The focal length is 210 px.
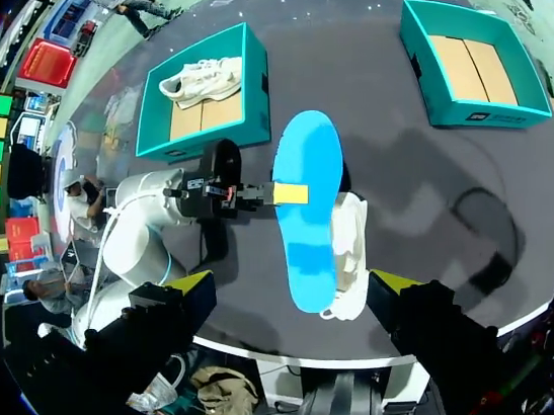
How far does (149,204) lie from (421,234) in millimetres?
544

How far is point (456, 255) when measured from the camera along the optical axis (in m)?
0.37

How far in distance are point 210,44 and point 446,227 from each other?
76.5 cm

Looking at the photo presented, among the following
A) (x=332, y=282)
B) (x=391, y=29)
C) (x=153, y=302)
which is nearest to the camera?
(x=153, y=302)

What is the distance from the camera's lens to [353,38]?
1.386ft

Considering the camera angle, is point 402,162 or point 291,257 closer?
point 291,257

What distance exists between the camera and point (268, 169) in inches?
20.56

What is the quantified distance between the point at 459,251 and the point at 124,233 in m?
0.69

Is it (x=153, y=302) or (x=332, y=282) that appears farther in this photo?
(x=332, y=282)

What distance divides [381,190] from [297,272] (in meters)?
0.29

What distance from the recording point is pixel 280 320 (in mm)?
531

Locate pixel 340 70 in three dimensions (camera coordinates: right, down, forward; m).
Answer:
(0.157, -0.347, 0.445)

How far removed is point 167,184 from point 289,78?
1.367 feet

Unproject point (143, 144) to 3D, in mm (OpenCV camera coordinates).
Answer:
(-402, -182, 530)

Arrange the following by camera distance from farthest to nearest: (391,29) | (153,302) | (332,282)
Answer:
(391,29), (332,282), (153,302)

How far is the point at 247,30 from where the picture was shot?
0.39 metres

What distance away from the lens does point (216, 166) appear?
10.64 inches

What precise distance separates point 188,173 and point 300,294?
22.4 centimetres

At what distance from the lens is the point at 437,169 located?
15.05 inches

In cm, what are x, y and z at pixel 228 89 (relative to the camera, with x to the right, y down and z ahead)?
(-13.8, -32.1, 51.6)

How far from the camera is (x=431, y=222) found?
1.290 feet

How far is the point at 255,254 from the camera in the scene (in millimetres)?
545

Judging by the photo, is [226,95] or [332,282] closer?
[332,282]
